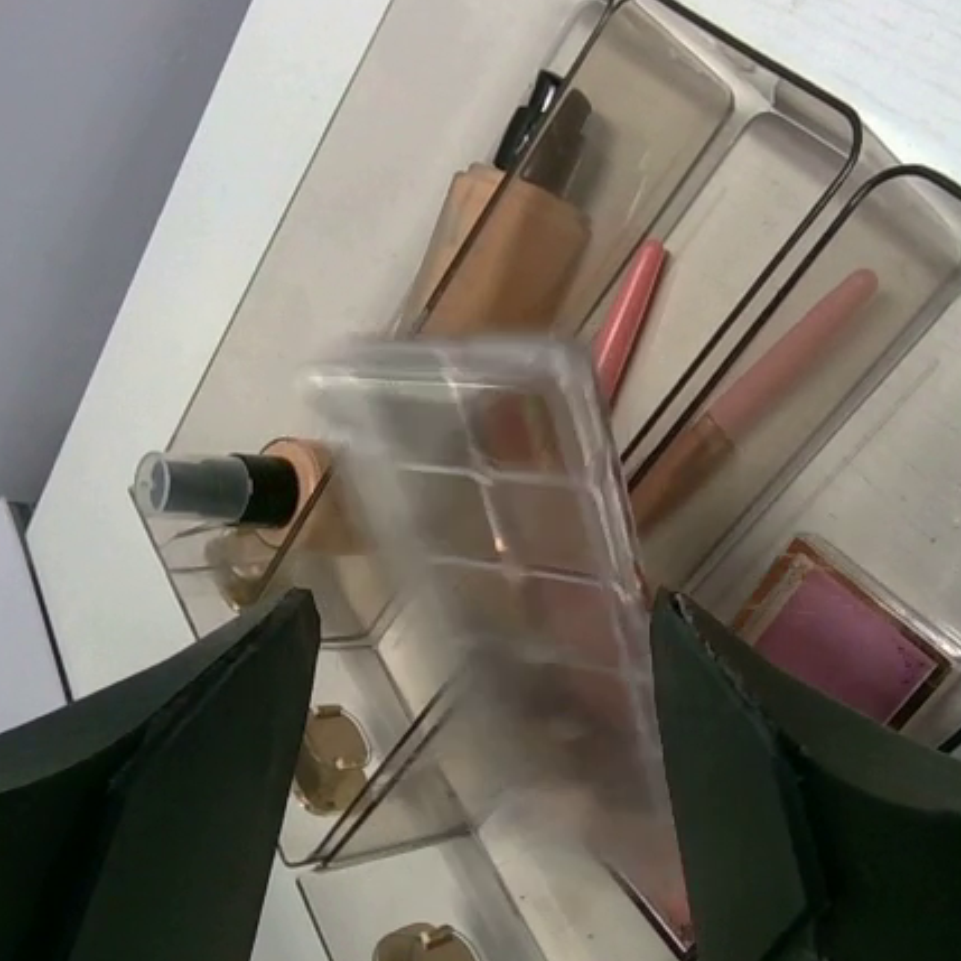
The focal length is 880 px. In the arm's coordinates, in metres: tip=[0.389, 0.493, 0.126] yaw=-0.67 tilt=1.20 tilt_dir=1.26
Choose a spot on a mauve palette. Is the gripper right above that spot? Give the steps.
Mauve palette: pixel (816, 619)
Going straight down, the gripper lands at: (761, 631)
Error right in the image ≈ 0.017 m
Error up in the image ≈ 0.002 m
Image right, in the arm's axes = (cos(yaw), sin(yaw)) = (cos(-0.67), sin(-0.67)) = (0.784, -0.621)
Image up, in the arm's axes = (-sin(yaw), cos(yaw)) = (0.621, 0.784)
Move = error right × image right + error up × image up = 0.017 × (0.784, -0.621) + 0.002 × (0.621, 0.784) = (0.015, -0.009) m
Goal = tip + move = (0.389, 0.493) + (0.015, -0.009) = (0.404, 0.484) m
Distance to move = √(0.015² + (-0.009)²) = 0.017 m
Lined up (within 0.02 m)? 0.017 < 0.02, so yes
